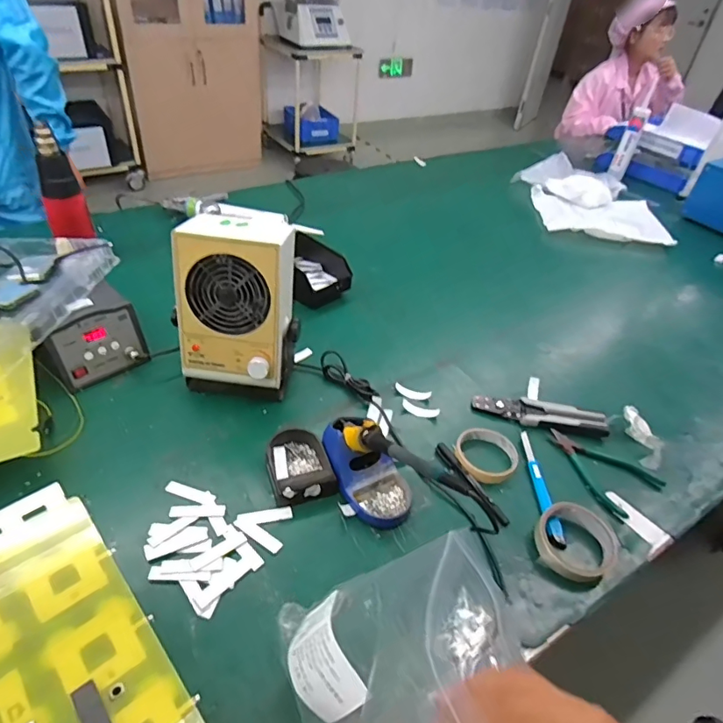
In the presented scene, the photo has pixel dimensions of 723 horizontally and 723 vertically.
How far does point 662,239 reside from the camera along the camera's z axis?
1203 mm

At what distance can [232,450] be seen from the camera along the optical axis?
65.4 cm

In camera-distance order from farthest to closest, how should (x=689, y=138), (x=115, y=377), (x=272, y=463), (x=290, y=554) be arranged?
(x=689, y=138), (x=115, y=377), (x=272, y=463), (x=290, y=554)

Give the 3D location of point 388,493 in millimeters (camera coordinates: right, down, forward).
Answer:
(33, 164, 610)

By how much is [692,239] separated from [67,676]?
1.434 metres

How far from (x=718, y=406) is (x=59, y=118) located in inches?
57.78

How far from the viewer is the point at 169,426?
2.210 ft

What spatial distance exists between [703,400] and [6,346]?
1024 mm

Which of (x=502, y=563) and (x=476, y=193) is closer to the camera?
(x=502, y=563)

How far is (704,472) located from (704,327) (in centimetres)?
36.7

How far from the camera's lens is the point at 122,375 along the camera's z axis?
74.0 centimetres

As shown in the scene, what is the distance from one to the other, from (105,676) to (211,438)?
35.6 cm

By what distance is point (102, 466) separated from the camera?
2.025 ft

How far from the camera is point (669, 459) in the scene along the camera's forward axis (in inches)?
27.97

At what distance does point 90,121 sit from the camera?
229.8cm

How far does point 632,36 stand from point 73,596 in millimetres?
2317

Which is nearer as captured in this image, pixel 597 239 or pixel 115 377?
pixel 115 377

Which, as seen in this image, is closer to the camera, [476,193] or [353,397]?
[353,397]

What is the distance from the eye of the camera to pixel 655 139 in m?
1.474

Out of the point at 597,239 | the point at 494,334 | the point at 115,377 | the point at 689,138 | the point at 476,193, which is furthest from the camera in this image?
the point at 689,138

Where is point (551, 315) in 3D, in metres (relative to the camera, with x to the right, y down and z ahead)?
(0.364, -0.089, 0.951)

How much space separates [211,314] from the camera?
645 mm

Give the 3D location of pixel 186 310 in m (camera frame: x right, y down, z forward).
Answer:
(-0.233, -0.067, 0.640)
